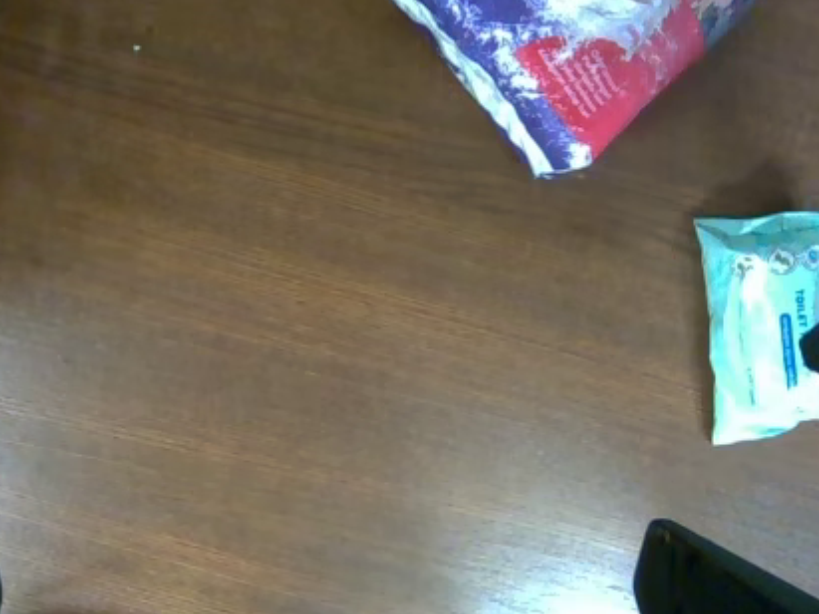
**How should I move — left/right, up/down — so the gripper aims at the purple packet @ (582, 52)? Use cm. Digits only. Use signs: + is left and down.**
-11.6, -5.8

**Give the along-axis distance from the fingertip plane to the purple packet @ (582, 52). Use cm. Digits only.**
24.3

**How far sideways must you move the gripper to be aligned with the pack @ (770, 331)? Use cm. Digits only. Positive means left.**
-23.3

**Let me know the depth of the pack @ (770, 331). Use cm. Digits only.**
33.4

